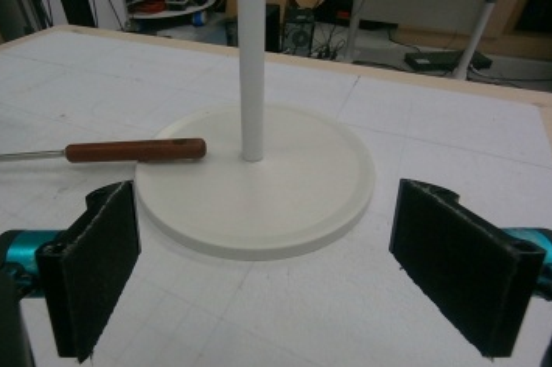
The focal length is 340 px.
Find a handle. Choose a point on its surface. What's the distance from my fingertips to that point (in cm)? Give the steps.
Where the fingertips would meet: at (256, 205), depth ≈ 11.2 cm
Handle: at (168, 150), depth ≈ 29.5 cm
Forward = object depth - fingertip depth = 29.5 - 11.2 = 18.3 cm
Right of the fingertips ≈ -6.2 cm
Down from the fingertips ≈ -3.8 cm
Straight-line distance = sqrt(forward^2 + right^2 + down^2) = sqrt(18.3^2 + (-6.2)^2 + (-3.8)^2) = 19.7 cm
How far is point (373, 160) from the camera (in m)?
0.312
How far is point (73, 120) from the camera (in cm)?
39.4
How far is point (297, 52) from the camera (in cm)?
178.4
